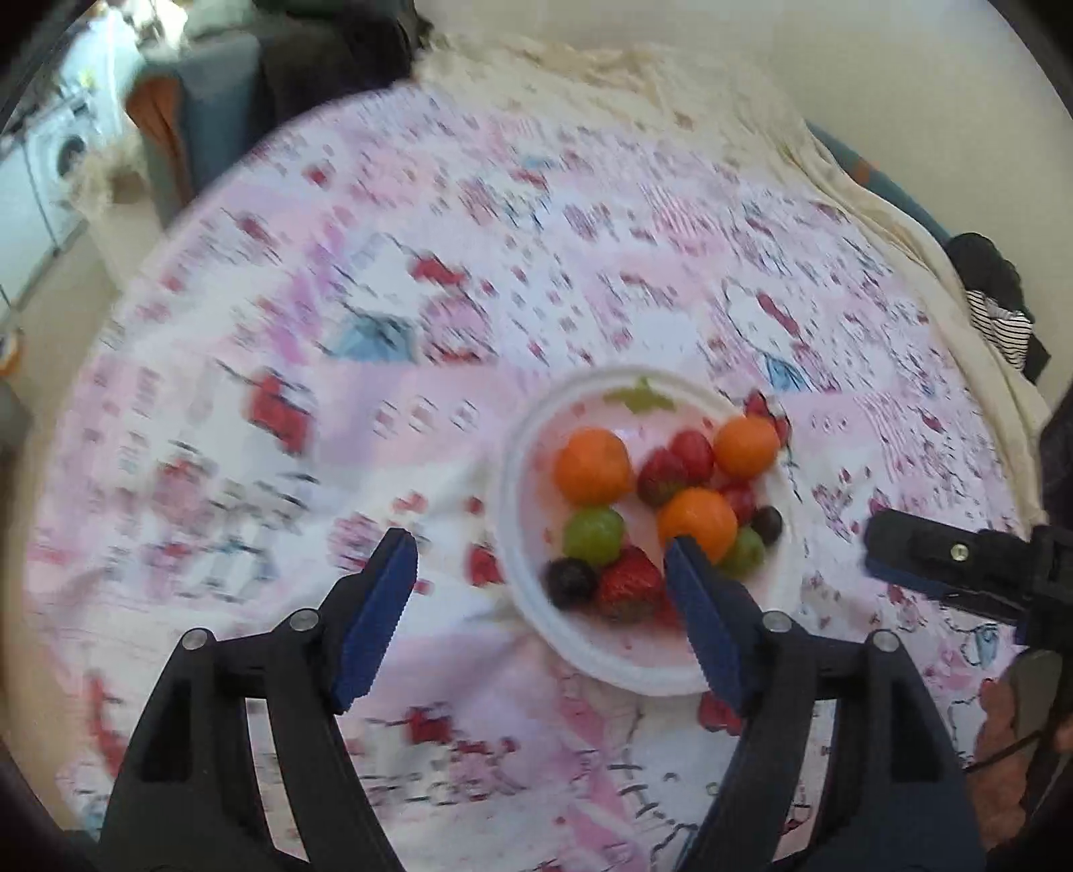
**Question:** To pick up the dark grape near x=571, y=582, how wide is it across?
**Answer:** around 0.025 m

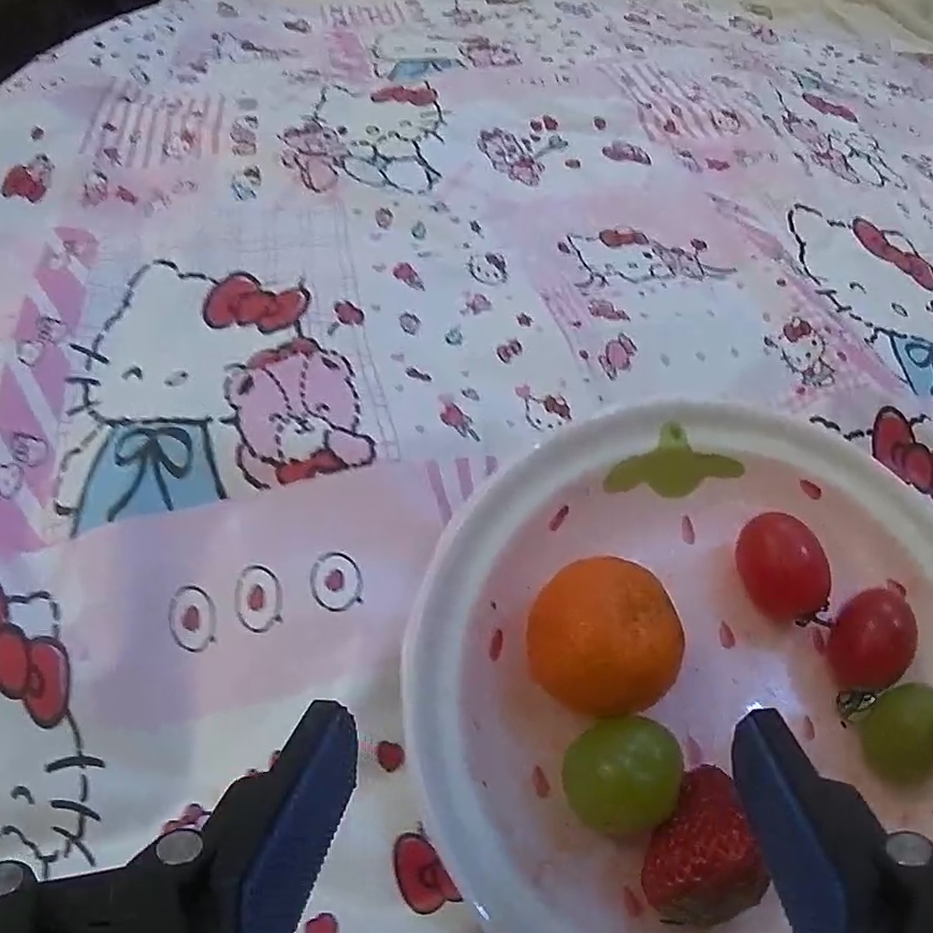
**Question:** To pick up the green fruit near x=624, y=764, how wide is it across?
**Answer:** around 0.030 m

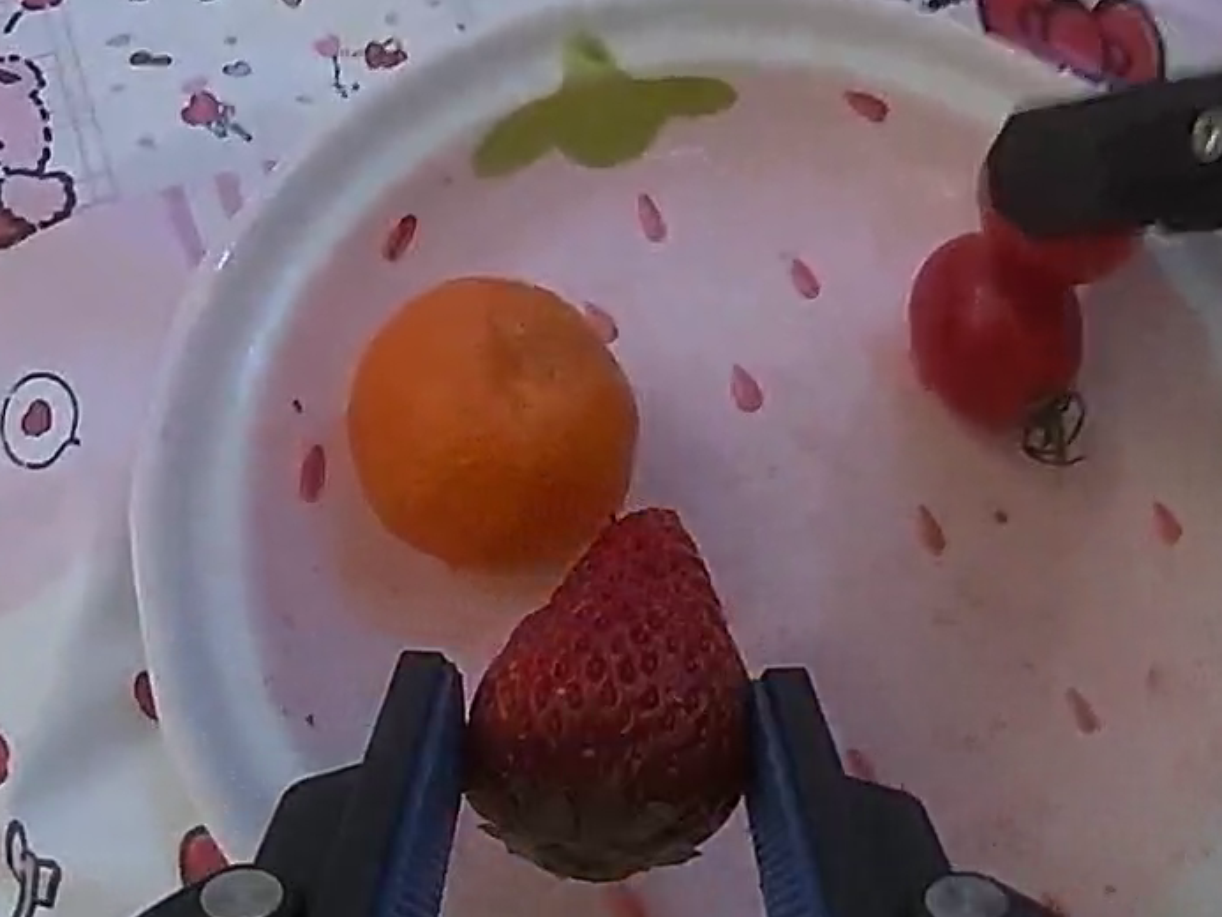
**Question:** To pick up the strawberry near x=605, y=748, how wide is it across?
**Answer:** around 0.034 m

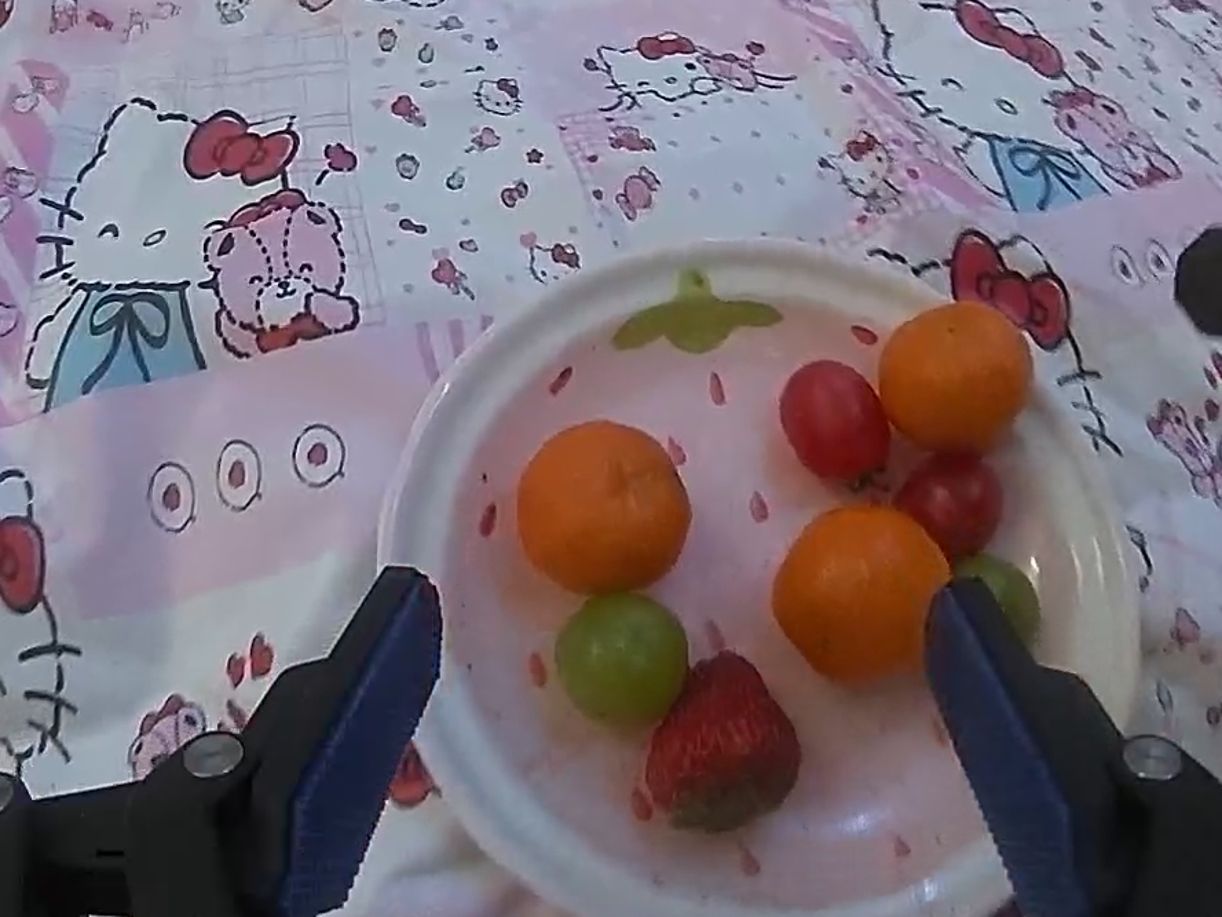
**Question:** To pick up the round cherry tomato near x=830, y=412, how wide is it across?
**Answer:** around 0.028 m

